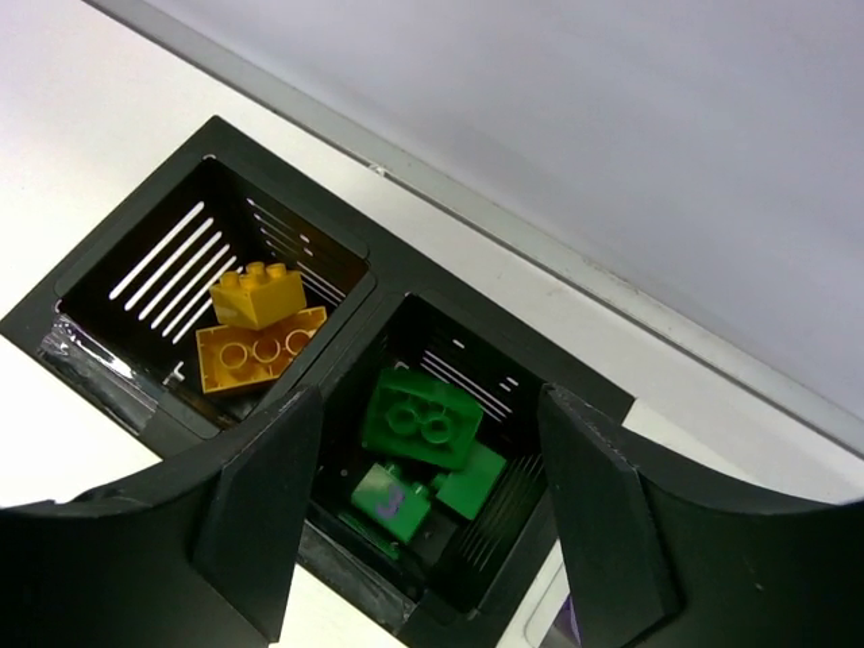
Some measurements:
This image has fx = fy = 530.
Suppose the dark green lego seen at (x=421, y=419) is pushed on its right side, camera view. Does it slide toward the orange-yellow brick seen at (x=265, y=296)? yes
If a cover slid in from the right edge of the image, would the dark green lego seen at (x=421, y=419) be hidden before or after the orange-yellow brick seen at (x=265, y=296)? before
